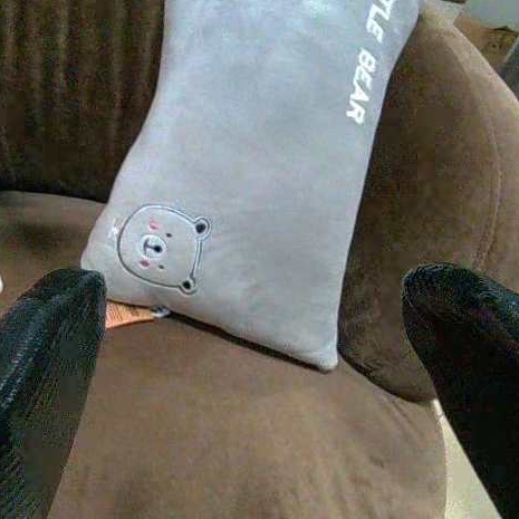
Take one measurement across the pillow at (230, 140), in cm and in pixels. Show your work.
Physical size: about 21.4 cm
Edge pixels: (147, 120), (363, 173)
Size in pixels = sqrt((363 - 147)^2 + (173 - 120)^2) = 222 px
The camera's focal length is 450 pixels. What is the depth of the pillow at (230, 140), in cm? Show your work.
Depth = focal length * physical size / size in pixels = 450 * 21.4 / 222 = 43.4 cm
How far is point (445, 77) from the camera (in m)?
0.460
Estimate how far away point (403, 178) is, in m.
0.446
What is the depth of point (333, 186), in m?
0.407
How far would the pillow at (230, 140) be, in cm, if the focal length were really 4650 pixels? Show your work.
Depth = focal length * physical size / size in pixels = 4650 * 21.4 / 222 = 448.2 cm
